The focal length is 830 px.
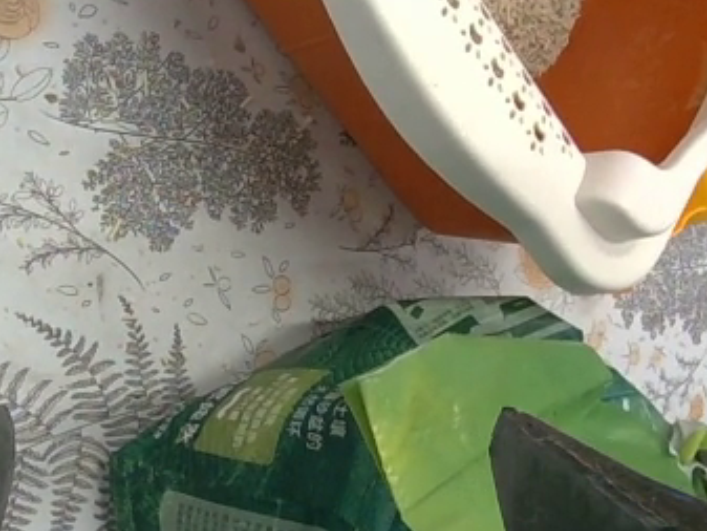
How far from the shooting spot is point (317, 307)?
1.295 ft

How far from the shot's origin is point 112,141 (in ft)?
1.081

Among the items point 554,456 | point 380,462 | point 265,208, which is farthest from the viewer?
point 265,208

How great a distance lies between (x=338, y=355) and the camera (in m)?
0.311

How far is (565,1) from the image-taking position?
51.7cm

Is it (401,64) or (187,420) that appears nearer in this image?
(401,64)

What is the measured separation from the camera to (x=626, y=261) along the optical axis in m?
0.364

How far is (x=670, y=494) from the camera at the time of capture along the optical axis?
0.104 m

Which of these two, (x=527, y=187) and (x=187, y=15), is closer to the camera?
(x=527, y=187)

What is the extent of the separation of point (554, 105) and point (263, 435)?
0.928 feet

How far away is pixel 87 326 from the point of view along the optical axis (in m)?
0.317

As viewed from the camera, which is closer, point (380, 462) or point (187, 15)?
point (380, 462)

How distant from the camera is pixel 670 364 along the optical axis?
607 millimetres

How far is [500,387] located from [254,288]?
0.157 meters

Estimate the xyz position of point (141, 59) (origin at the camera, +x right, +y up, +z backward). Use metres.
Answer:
(-0.088, 0.085, -0.341)

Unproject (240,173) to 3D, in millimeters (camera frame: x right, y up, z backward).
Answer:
(-51, 41, -370)

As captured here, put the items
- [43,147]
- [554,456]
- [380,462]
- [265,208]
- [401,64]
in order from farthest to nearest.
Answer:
1. [265,208]
2. [43,147]
3. [401,64]
4. [380,462]
5. [554,456]

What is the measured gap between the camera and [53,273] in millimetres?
309

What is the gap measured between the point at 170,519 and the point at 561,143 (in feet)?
0.694

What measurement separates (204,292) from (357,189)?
0.104m

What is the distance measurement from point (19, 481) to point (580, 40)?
0.398 meters

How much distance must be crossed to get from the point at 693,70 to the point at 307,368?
0.259 meters

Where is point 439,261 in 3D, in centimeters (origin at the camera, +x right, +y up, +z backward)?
(4.5, 0.2, -45.2)
